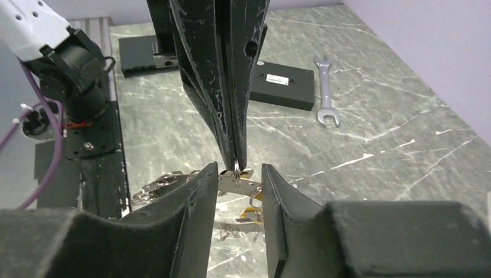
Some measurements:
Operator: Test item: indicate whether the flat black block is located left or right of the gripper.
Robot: right
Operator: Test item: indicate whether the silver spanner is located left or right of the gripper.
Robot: right
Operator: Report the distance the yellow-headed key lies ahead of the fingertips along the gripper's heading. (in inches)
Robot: 3.1
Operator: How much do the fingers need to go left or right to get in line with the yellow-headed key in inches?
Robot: 0.3 right
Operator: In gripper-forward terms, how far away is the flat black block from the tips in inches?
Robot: 13.7
